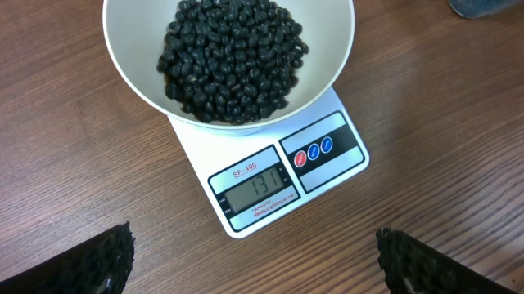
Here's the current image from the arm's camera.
(1) Is the white scale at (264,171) within a radius of 10 inches around the gripper fingertips?
Solution: yep
(2) how much do we shift the wrist sideways to center the fingers on the white bowl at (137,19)
Answer in inches.
Solution: left by 3.8 inches
(3) Using the camera on my hand, how far up or down is the white bowl from where I point in inches?
Solution: up by 2.8 inches
